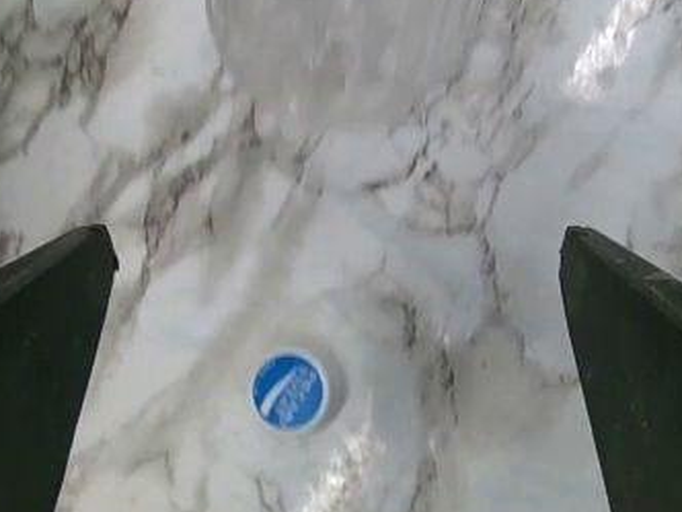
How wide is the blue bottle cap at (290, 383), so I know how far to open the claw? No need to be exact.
The span of the blue bottle cap at (290, 383) from edge to edge is 0.03m.

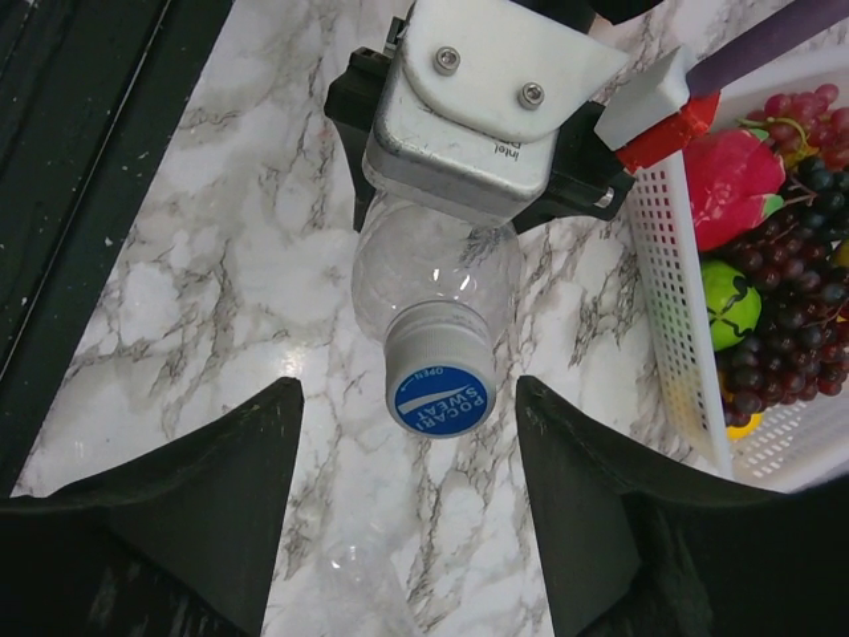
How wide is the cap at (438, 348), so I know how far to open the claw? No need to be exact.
The span of the cap at (438, 348) from edge to edge is 0.03m.

